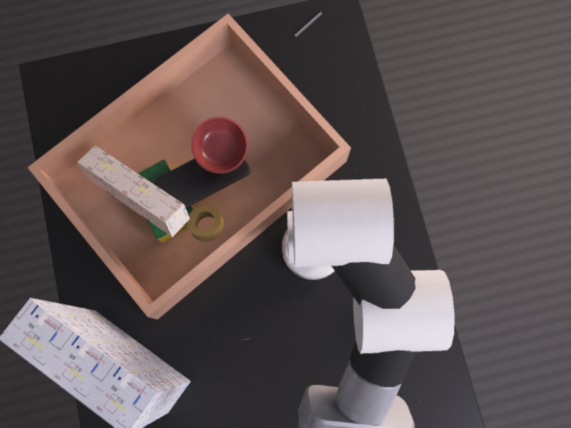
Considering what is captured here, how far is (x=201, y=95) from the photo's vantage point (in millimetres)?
1087

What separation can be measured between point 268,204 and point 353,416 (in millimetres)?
475

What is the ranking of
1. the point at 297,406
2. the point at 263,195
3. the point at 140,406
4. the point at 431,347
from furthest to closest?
the point at 263,195 > the point at 297,406 > the point at 140,406 > the point at 431,347

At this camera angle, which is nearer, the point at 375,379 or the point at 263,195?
the point at 375,379

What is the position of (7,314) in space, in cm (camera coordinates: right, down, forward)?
(-84.2, 30.4, 193.7)

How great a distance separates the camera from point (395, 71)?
2104mm

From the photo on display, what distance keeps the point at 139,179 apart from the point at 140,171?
9.9cm

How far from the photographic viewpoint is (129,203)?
0.971 m

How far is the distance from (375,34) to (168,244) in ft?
4.472

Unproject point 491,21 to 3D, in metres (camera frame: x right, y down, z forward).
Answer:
(0.690, -0.644, 2.142)

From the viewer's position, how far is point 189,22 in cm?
213.7

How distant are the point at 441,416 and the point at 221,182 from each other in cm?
49.6

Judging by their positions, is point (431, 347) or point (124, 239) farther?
point (124, 239)

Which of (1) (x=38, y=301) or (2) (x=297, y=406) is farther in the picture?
(2) (x=297, y=406)

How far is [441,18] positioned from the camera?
2.144 meters

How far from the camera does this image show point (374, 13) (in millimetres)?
2147

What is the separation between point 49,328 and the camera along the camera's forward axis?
744 mm

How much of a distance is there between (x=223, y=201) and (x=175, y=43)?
295mm

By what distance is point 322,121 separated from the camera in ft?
3.288

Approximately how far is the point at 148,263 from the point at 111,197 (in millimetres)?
127

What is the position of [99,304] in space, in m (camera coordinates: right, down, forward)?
(-0.296, 0.145, 1.017)

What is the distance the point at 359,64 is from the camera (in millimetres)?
1103

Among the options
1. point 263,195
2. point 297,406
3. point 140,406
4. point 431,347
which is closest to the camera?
point 431,347
